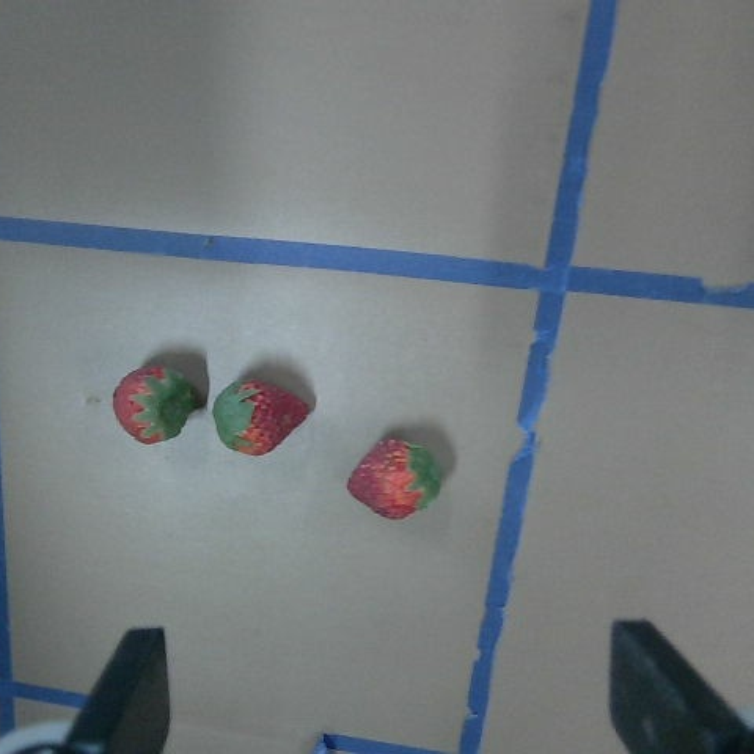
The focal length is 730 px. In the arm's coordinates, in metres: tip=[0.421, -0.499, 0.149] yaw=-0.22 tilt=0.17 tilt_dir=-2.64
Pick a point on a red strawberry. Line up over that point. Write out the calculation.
Red strawberry: pixel (398, 478)
Where the gripper would land: (405, 453)
Error right in the image: about -0.002 m
Error up in the image: about -0.008 m
Image right, in the arm's axes = (cos(yaw), sin(yaw)) = (cos(-0.22), sin(-0.22)) = (0.976, -0.218)
Image up, in the arm's axes = (-sin(yaw), cos(yaw)) = (0.218, 0.976)
Move = error right * image right + error up * image up = -0.002 * (0.976, -0.218) + (-0.008) * (0.218, 0.976) = (-0.004, -0.007) m
New position = tip + move = (0.421, -0.499) + (-0.004, -0.007) = (0.417, -0.506) m
Length of the move = sqrt((-0.004)^2 + (-0.007)^2) = 0.008 m
Lined up already (within 0.02 m)? 0.008 < 0.02, so yes
